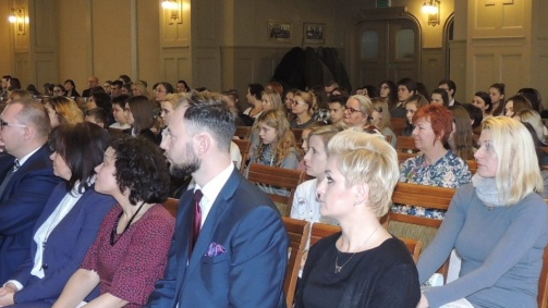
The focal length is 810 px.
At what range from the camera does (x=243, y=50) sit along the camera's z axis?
13.5 metres

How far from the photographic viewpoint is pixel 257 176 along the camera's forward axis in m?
4.15

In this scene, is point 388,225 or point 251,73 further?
point 251,73

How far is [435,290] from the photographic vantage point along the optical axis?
9.31 feet

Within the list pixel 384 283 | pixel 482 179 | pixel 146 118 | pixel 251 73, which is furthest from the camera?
pixel 251 73

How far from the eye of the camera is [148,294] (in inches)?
107

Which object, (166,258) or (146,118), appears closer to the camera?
(166,258)

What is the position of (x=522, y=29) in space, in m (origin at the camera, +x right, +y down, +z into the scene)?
(2.71, -1.35, 8.91)

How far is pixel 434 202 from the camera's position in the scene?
3335mm

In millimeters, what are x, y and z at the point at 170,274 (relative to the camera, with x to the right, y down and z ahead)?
(-328, 383, 2554)

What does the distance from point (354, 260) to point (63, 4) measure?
15.7m

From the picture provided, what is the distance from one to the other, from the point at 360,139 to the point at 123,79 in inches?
421

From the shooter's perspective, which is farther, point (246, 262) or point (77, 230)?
point (77, 230)

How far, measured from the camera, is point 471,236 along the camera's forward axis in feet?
9.89

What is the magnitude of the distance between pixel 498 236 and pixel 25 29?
15.5 meters

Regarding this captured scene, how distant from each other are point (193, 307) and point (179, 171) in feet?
1.39

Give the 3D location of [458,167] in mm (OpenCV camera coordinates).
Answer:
(959, 69, 4236)

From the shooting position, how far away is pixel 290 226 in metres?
2.80

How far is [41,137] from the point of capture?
352 cm

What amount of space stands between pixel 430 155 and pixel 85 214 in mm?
2008

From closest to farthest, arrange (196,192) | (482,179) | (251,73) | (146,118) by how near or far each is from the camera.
(196,192)
(482,179)
(146,118)
(251,73)

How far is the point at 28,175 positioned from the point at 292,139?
89.9 inches

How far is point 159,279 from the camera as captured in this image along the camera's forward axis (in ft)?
8.83
